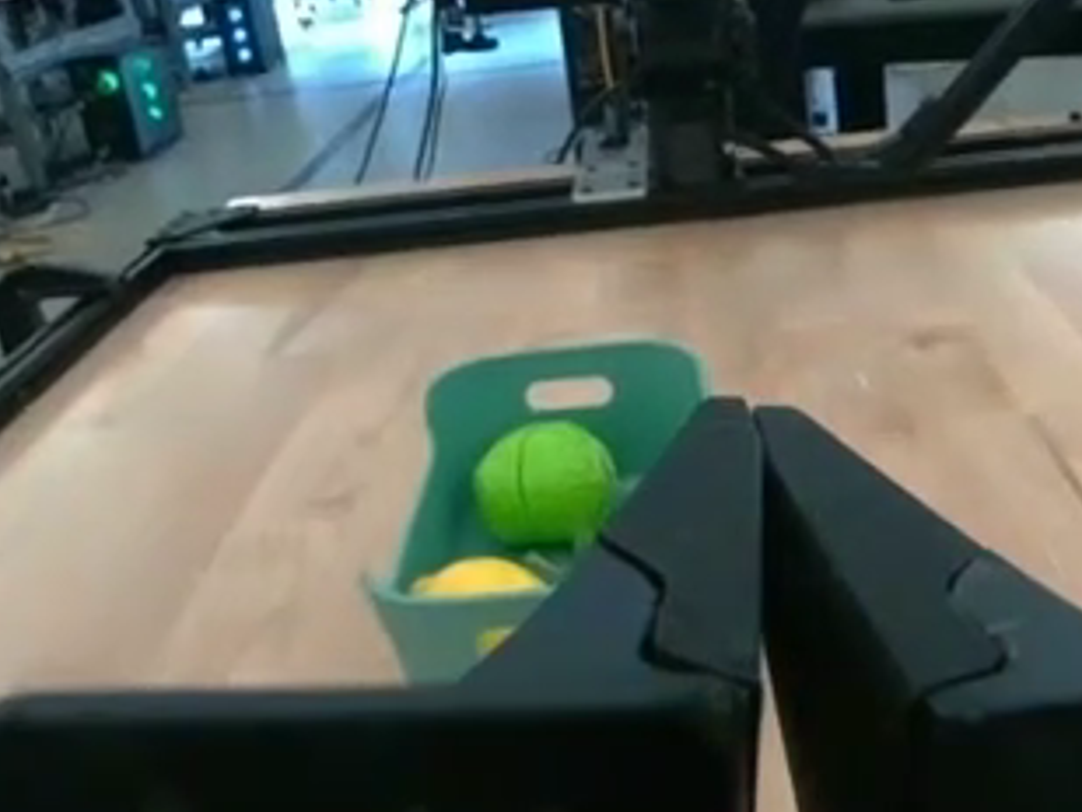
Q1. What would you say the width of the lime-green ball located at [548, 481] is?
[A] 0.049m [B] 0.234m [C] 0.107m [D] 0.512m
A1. [A] 0.049m

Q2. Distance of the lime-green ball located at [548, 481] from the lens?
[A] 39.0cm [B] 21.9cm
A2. [A] 39.0cm

